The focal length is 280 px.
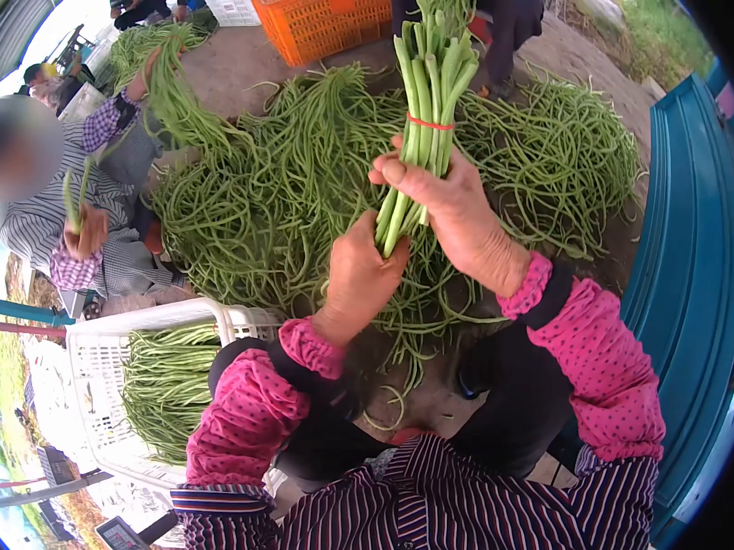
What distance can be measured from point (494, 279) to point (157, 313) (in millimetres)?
557

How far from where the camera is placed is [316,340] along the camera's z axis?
24.5 cm

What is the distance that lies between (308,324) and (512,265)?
0.601 feet

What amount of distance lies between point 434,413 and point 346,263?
55.3 cm

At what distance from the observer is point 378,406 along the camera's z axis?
65.7 centimetres

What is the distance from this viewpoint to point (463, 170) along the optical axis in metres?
0.209

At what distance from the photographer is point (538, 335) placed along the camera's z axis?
0.723ft

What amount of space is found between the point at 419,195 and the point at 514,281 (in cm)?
10.3

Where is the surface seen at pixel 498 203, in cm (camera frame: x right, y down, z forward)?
(37.8, -20.0, 72.2)

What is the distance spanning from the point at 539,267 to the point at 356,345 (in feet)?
1.775

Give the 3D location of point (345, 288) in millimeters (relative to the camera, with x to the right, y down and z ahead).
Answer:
(-20, 13, 258)

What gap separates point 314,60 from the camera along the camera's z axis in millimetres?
824

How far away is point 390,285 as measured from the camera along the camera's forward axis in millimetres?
266

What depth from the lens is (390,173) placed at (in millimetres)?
187

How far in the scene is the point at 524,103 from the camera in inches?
28.59

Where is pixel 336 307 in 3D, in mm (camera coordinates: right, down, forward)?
(-28, 30, 256)

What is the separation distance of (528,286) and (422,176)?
0.118 m

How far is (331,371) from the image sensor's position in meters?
0.254
